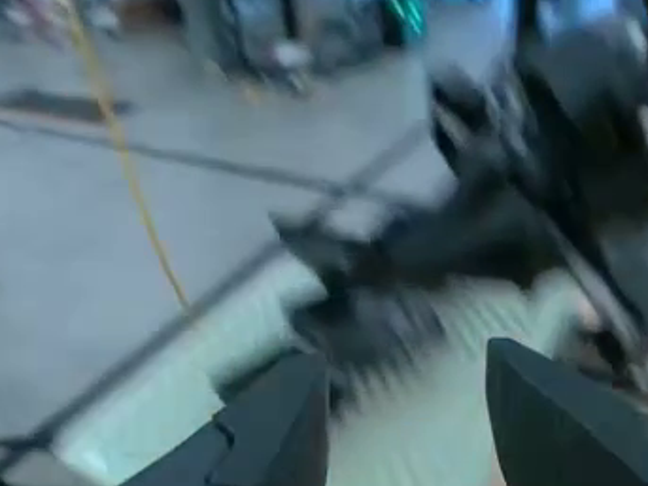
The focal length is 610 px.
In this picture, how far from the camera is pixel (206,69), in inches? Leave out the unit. 194.0
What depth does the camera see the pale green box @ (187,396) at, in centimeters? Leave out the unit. 39.3
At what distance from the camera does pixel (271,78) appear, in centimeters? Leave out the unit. 440.4
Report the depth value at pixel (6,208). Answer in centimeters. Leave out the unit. 307.8
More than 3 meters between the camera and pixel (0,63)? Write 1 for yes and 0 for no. 1
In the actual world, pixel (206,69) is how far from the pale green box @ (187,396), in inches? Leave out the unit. 190.7
